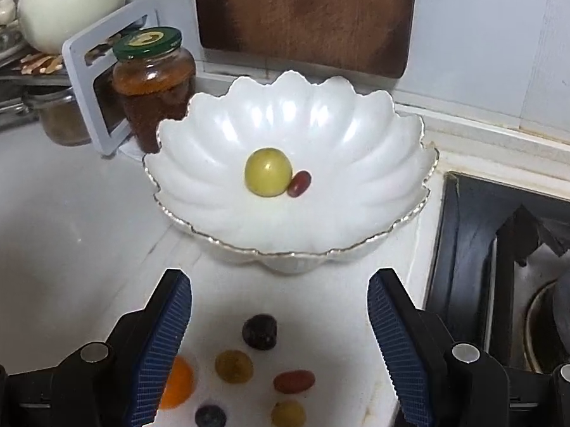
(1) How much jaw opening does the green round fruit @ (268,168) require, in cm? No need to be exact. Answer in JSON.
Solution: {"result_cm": 5}
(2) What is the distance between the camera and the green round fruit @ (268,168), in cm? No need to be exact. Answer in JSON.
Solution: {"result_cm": 38}
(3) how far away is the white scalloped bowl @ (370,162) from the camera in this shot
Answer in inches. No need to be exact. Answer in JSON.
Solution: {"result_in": 17}
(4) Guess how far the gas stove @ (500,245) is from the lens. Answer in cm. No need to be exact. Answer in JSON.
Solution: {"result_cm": 30}
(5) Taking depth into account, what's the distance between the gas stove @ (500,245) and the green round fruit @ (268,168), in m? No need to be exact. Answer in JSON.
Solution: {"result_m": 0.23}
